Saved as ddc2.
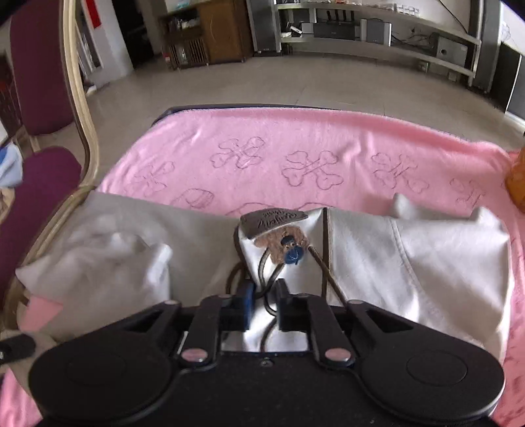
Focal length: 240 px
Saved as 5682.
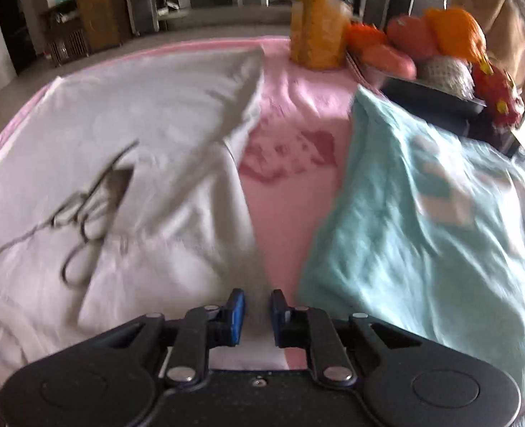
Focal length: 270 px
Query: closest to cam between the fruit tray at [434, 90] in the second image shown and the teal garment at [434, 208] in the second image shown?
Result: the teal garment
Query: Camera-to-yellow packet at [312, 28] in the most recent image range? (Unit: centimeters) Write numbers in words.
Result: thirty-two centimetres
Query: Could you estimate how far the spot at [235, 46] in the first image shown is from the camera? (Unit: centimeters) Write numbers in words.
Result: one hundred sixty-three centimetres
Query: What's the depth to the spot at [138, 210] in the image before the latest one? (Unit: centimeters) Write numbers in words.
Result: twenty-three centimetres
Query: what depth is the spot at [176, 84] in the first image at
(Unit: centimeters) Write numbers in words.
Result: one hundred sixty-six centimetres
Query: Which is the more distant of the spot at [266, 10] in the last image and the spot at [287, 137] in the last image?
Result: the spot at [266, 10] in the last image
